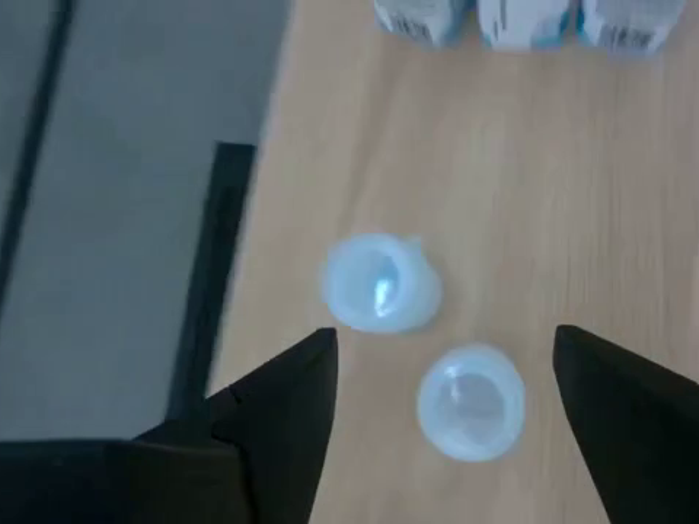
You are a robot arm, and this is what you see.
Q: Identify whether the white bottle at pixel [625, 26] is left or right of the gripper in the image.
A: Right.
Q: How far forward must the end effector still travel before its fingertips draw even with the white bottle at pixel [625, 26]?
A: 103 millimeters.
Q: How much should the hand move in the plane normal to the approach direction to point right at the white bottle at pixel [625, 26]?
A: 75 millimeters right, 81 millimeters up.
